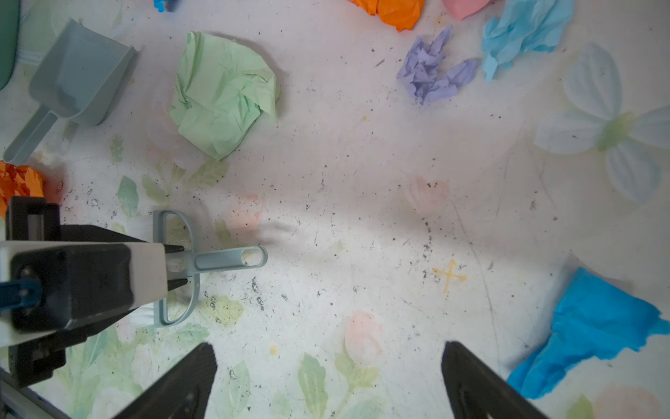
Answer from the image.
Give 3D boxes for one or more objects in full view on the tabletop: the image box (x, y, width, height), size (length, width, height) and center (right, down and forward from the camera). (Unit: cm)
blue crumpled paper: [397, 25, 82, 80], [5.6, 5.3, 3.3], [8.0, -10.7, 20.0] cm
green crumpled paper: [169, 32, 110, 128], [12.8, 10.3, 2.8], [-11.5, -10.4, 24.5] cm

